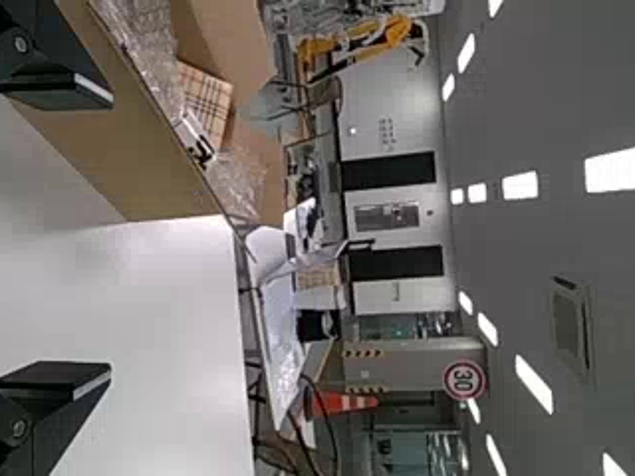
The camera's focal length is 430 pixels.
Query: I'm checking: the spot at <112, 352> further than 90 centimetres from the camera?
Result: No.
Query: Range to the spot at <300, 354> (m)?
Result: 1.582 metres.
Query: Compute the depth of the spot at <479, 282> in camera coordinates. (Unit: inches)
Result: The camera is 321.0 inches from the spot at <479, 282>.
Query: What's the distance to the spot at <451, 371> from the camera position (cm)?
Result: Maybe 486.0 centimetres.
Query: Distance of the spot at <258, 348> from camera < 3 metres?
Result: Yes.
